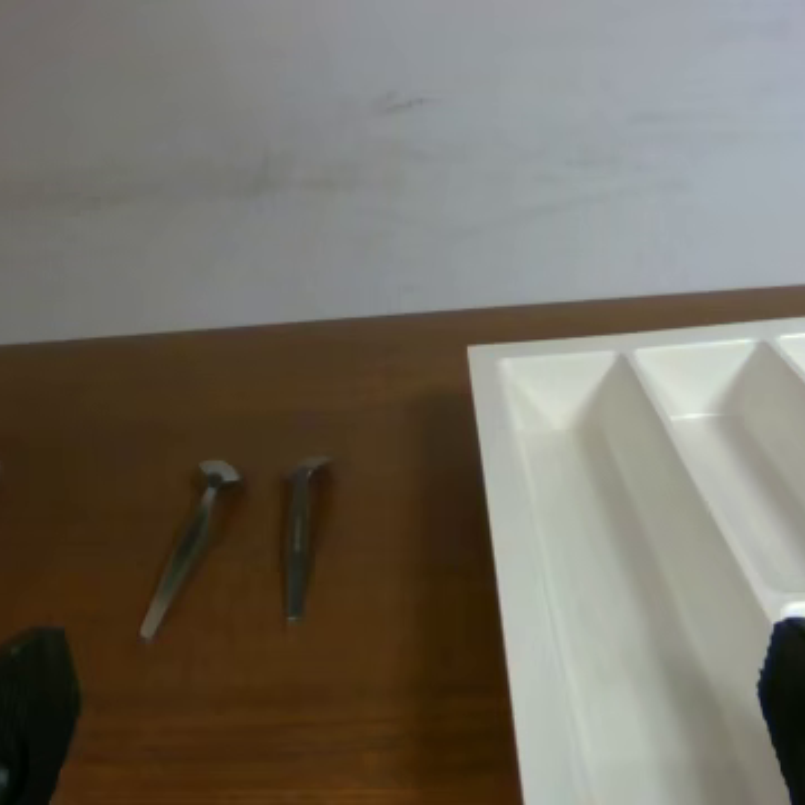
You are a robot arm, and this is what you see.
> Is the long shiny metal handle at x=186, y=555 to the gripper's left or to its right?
left
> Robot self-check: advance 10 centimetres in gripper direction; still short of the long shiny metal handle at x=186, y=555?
yep
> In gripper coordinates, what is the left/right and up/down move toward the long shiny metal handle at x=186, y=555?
left 12.4 centimetres and down 16.4 centimetres
